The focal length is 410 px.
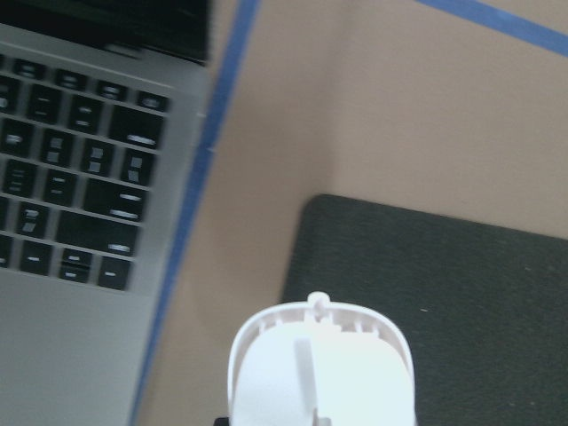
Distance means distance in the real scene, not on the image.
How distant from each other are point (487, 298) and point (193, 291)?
0.17m

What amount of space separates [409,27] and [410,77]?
24 mm

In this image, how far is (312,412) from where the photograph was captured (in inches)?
4.69

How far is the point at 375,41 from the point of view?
0.21 m

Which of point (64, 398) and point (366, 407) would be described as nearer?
point (366, 407)

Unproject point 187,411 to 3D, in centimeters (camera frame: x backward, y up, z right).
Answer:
(-23.9, -11.4, -5.6)

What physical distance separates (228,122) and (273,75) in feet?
0.11

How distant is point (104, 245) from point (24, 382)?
3.63 inches

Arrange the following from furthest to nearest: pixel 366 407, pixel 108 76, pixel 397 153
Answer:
pixel 397 153 > pixel 108 76 > pixel 366 407

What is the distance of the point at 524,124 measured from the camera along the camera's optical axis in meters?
0.22

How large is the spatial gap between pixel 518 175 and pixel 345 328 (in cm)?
15.9

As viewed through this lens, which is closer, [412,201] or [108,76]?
[108,76]

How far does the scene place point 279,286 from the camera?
22.9 cm

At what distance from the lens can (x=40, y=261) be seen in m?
0.21

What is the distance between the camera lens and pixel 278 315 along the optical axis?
12.9 cm

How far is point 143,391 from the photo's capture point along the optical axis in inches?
9.23

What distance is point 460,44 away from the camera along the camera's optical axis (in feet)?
0.69

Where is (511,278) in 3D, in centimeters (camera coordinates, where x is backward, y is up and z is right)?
(-23.8, -3.7, 13.2)

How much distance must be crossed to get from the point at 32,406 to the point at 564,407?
0.32 m

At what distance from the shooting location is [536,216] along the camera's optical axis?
0.763 ft

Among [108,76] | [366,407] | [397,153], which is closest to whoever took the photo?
[366,407]

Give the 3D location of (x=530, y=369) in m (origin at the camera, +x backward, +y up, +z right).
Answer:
(-0.251, -0.095, 0.151)
